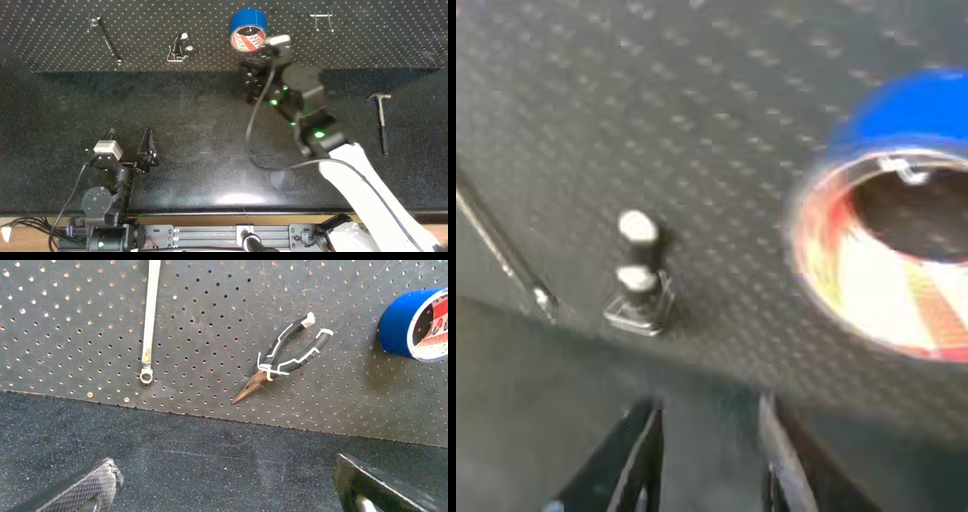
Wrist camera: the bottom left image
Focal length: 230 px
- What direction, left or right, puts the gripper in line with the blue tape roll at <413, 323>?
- Going by the photo, right.
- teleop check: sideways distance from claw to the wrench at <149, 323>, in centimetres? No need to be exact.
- Approximately 10 centimetres to the left.
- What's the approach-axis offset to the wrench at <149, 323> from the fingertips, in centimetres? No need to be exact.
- About 22 centimetres along the axis.
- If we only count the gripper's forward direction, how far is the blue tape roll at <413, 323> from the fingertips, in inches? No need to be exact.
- 9 inches or so.
